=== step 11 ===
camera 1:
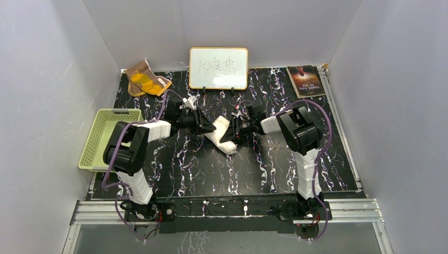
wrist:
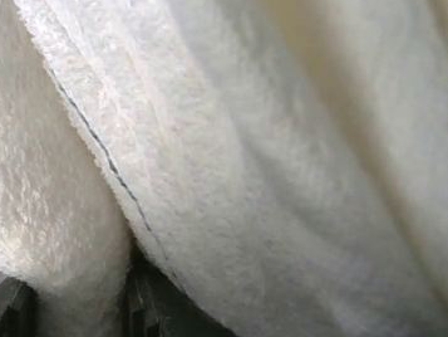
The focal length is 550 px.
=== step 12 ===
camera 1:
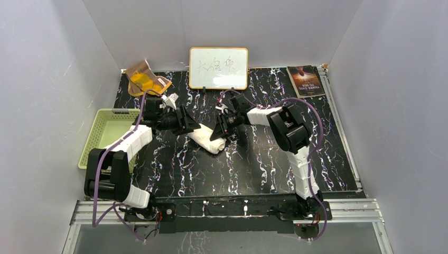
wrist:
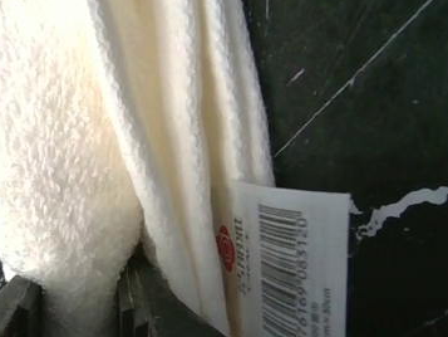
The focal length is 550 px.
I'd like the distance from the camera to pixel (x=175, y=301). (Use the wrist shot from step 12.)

10.5 centimeters

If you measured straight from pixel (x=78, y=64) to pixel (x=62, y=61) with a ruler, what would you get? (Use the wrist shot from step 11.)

0.4 centimeters

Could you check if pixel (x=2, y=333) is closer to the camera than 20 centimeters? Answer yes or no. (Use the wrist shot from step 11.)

Yes

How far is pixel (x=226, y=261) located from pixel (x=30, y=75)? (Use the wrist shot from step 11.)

5.1 centimeters

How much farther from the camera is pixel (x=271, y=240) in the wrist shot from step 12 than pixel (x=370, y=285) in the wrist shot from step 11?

3.2 centimeters

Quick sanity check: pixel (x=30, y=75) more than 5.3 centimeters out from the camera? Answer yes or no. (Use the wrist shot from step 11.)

Yes

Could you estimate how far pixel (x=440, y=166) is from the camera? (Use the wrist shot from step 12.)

8.4 centimeters

